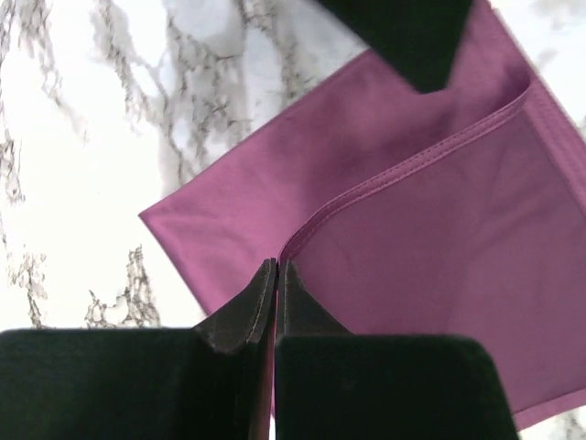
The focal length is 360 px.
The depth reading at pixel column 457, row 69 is 0.204 metres.
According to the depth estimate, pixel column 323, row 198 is 0.225 metres from the camera.
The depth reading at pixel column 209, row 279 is 0.241 metres.
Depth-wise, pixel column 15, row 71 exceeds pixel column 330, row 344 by 0.225 metres.
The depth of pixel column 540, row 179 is 0.202 metres.
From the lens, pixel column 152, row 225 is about 0.243 metres away.
